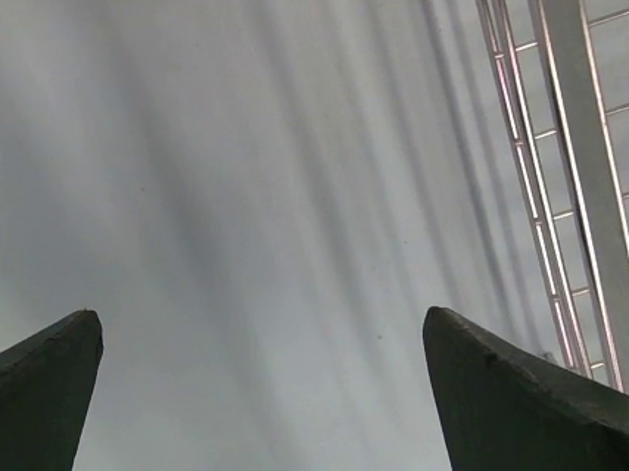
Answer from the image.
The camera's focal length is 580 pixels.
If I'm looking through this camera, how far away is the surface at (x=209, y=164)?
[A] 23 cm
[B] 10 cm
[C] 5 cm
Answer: [A] 23 cm
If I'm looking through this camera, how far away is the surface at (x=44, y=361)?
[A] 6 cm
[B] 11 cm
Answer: [B] 11 cm
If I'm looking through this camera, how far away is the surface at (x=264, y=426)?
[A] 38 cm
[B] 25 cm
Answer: [B] 25 cm
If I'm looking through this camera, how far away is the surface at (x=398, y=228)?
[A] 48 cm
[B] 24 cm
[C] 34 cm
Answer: [B] 24 cm
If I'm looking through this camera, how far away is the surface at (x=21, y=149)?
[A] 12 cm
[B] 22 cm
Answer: [B] 22 cm
